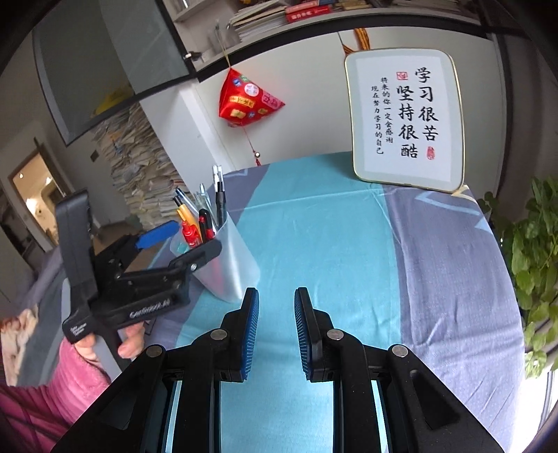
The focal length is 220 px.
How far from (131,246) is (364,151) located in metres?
0.360

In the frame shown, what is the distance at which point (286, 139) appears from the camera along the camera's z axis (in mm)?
665

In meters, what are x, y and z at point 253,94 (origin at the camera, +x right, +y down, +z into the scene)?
(-0.067, -0.402, 0.505)

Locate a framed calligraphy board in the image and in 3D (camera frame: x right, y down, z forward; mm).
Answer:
[405,122], at (197, -178, 253)

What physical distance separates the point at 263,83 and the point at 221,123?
0.225 meters

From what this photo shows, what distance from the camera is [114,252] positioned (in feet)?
0.567

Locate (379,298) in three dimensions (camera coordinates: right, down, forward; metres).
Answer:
(0.103, 0.061, 0.193)

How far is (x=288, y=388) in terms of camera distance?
0.159 metres

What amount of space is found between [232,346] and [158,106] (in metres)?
0.888

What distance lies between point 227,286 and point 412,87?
0.389m

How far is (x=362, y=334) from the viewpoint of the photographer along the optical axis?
0.173m

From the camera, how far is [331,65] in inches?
17.49

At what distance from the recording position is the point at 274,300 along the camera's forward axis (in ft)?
0.777

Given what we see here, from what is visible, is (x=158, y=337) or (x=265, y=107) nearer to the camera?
(x=158, y=337)

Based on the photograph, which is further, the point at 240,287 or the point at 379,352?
the point at 240,287

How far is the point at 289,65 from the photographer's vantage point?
474 millimetres

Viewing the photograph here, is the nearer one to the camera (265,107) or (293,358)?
(293,358)

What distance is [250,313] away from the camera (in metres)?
0.091
